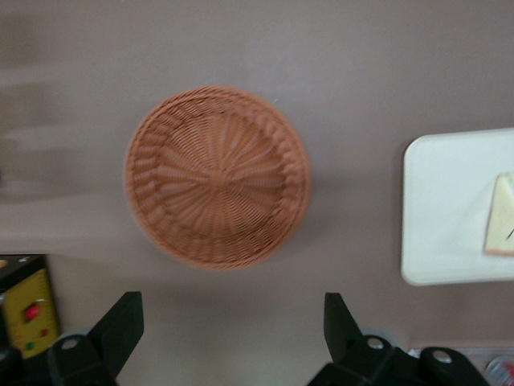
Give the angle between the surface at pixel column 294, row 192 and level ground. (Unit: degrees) around 55 deg
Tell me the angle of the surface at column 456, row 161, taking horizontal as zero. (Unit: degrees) around 0 deg
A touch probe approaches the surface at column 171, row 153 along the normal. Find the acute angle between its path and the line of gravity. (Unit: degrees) around 7 deg
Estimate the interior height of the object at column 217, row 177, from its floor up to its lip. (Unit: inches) around 2 inches
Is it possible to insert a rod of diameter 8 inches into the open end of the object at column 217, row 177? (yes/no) yes
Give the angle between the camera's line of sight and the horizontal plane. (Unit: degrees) around 77 deg
